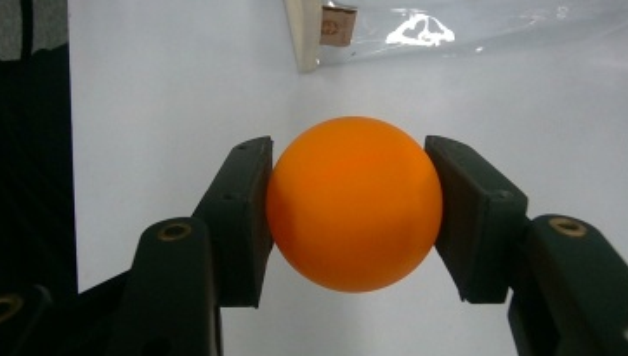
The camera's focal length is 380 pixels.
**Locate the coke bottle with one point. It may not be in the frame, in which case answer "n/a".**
n/a

